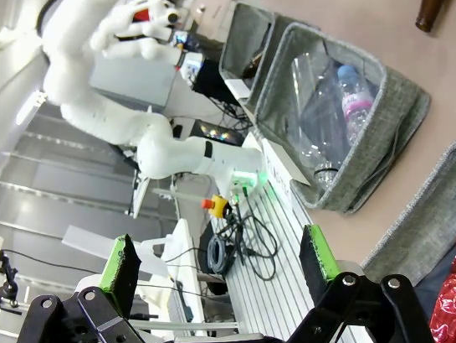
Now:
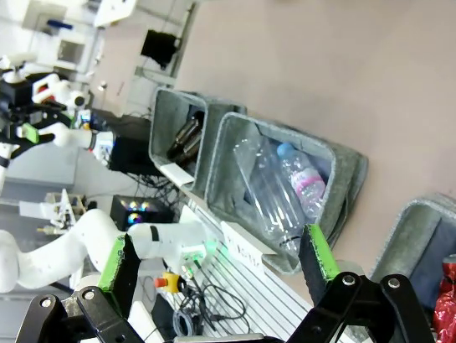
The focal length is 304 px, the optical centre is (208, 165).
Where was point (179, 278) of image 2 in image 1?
[226, 203]
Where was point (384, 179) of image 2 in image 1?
[445, 125]
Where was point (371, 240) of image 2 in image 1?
[415, 195]
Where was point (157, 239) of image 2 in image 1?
[210, 156]
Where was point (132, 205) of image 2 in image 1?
[212, 132]
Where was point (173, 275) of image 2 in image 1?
[221, 199]
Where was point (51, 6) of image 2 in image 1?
out of view
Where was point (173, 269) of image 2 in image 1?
[220, 191]
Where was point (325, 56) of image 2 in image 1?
out of view
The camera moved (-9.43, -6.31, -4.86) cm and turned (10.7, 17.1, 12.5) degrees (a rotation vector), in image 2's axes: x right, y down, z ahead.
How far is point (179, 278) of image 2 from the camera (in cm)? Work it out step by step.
Match in image 1: (226, 203)
Lens distortion: too large to triangulate
Depth by eye ≈ 108.8 cm
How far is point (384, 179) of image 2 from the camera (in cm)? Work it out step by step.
Match in image 1: (445, 125)
Lens distortion: too large to triangulate
Depth by eye ≈ 43.2 cm
